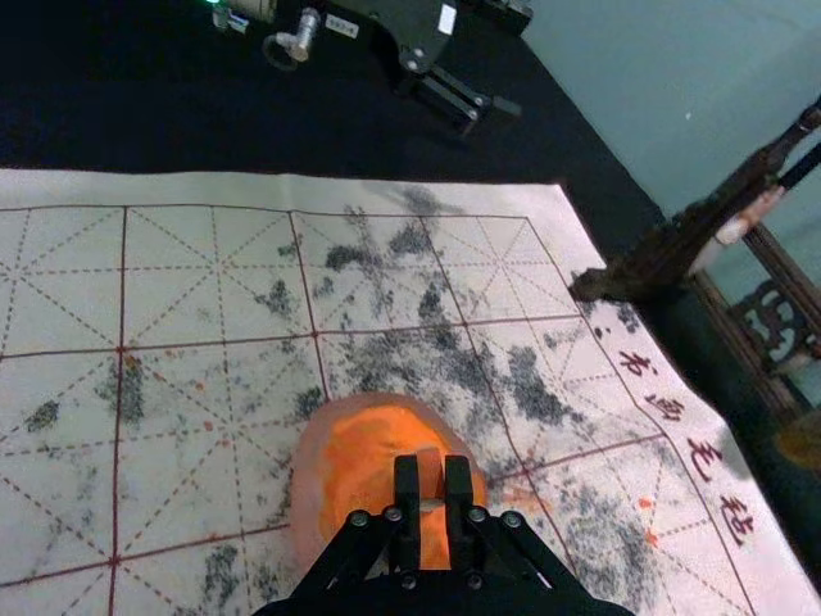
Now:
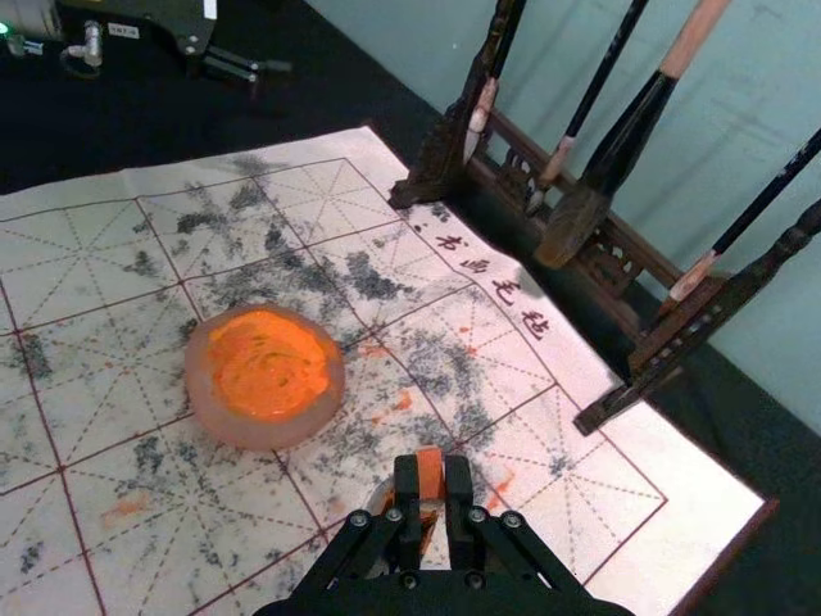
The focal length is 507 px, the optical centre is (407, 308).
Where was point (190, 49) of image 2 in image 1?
[411, 64]
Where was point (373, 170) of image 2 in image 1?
[557, 241]
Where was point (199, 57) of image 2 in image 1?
[419, 75]
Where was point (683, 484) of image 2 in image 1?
out of view
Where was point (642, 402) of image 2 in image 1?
out of view
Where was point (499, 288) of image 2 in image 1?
[695, 451]
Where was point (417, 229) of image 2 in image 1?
[598, 333]
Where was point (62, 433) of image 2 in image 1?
[130, 508]
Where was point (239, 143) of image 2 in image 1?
[415, 171]
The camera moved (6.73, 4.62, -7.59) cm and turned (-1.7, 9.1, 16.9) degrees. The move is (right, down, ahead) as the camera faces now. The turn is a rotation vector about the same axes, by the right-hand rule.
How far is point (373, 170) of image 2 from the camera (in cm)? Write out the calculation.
In image 1: (557, 241)
Lens distortion: small
With the camera's turn undone = (557, 241) rotated by (1.7, -9.1, -16.9) degrees = (447, 200)
Disparity in x = 447 - 373 = 74 px
Pixels from centre = 447 - 407 = 40 px
Depth = (focal length * move right - pixels from centre * move ahead) / disparity = (507 * 6.73 - 40 * (-7.59)) / 74 = (3412.11 - (-303.6)) / 74 = 3715.71 / 74 = 50.2 cm
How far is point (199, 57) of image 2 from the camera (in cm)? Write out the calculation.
In image 1: (419, 75)
Lens distortion: small
With the camera's turn undone = (419, 75) rotated by (1.7, -9.1, -16.9) degrees = (266, 71)
Disparity in x = 266 - 199 = 67 px
Pixels from centre = 266 - 407 = -141 px
Depth = (focal length * move right - pixels from centre * move ahead) / disparity = (507 * 6.73 - (-141) * (-7.59)) / 67 = (3412.11 - 1070.19) / 67 = 2341.92 / 67 = 35.0 cm
